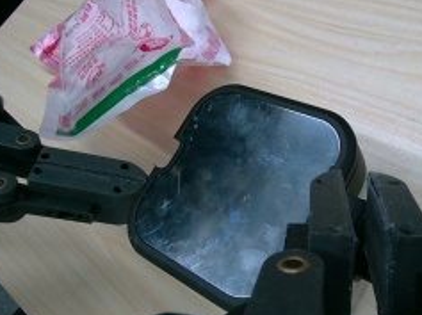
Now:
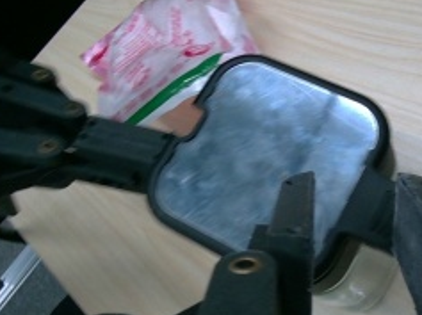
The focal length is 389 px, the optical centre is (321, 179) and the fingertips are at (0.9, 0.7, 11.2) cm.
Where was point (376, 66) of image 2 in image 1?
[348, 61]
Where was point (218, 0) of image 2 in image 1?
out of view
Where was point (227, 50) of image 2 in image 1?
[187, 45]
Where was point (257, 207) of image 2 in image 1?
[220, 233]
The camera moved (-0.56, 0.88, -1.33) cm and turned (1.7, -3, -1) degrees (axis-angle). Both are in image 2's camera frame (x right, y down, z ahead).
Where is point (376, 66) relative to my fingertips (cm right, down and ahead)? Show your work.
Same point in image 1: (348, 61)
Lens distortion: small
Corrected for the turn = (348, 61) rotated by (-1.7, 3, 1) degrees = (370, 74)
Disparity in y = 74 - 66 = 8 px, too small to triangulate
Depth ~ 26.5 cm
Right of the camera = (x - centre x) * depth / focal length = (376 - 321) * 26.5 / 389 = 3.7 cm
Down from the camera = (y - centre y) * depth / focal length = (66 - 179) * 26.5 / 389 = -7.7 cm
Offset = (right, down, depth) - fingertips = (3.7, -7.7, 26.5) - (0.9, 0.7, 11.2) = (2.8, -8.4, 15.3) cm
Would the fingertips close on that exact spot? no
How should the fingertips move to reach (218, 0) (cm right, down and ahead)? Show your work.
Same point in image 1: out of view, so can't triangulate
Depth ~ 28.3 cm
Right of the camera = (x - centre x) * depth / focal length = (218 - 321) * 28.3 / 389 = -7.5 cm
Down from the camera = (y - centre y) * depth / focal length = (0 - 179) * 28.3 / 389 = -13.0 cm
Offset = (right, down, depth) - fingertips = (-7.5, -13.0, 28.3) - (0.9, 0.7, 11.2) = (-8.4, -13.7, 17.1) cm
Would the fingertips close on that exact spot? no
